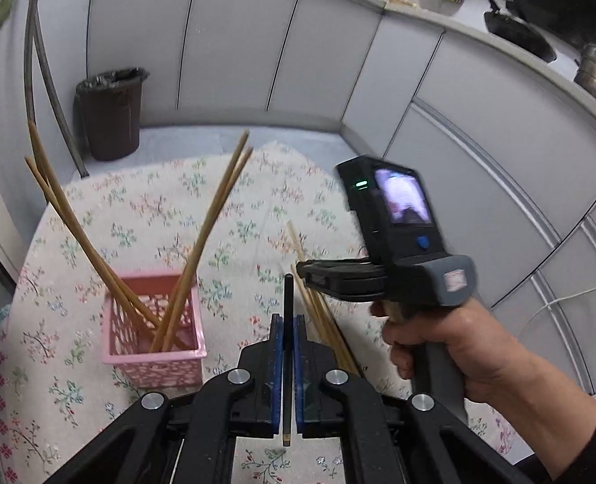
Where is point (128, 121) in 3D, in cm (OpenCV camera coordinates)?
(-58.4, -43.2, 76.1)

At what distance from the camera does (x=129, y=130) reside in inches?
31.17

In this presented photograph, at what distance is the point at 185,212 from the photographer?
373 millimetres

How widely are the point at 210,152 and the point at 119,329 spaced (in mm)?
922

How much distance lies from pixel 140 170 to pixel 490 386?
53.5 centimetres

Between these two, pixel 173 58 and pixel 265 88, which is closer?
pixel 173 58

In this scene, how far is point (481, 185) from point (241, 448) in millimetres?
876

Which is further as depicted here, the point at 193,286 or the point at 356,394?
the point at 193,286

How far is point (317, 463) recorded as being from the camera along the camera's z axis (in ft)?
0.682

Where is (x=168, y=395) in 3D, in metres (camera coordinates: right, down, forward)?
(-0.127, 0.149, 0.218)

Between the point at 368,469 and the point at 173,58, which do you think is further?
the point at 173,58

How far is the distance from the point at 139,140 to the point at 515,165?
1293mm

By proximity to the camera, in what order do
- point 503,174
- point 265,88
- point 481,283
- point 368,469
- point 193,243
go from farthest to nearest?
point 265,88, point 481,283, point 503,174, point 193,243, point 368,469

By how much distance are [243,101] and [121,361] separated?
46.87 inches

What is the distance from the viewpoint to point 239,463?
19.1 centimetres

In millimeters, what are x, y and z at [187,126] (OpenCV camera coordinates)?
(-485, -519, 1075)

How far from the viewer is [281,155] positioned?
1.721ft

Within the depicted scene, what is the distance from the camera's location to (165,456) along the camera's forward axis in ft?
0.152

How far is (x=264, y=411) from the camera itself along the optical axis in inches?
2.51

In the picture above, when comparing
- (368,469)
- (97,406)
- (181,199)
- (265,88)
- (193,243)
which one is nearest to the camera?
(368,469)

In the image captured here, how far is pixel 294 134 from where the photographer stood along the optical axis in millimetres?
1262

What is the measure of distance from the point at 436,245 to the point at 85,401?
35.7 centimetres

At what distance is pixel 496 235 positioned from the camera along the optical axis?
668 mm
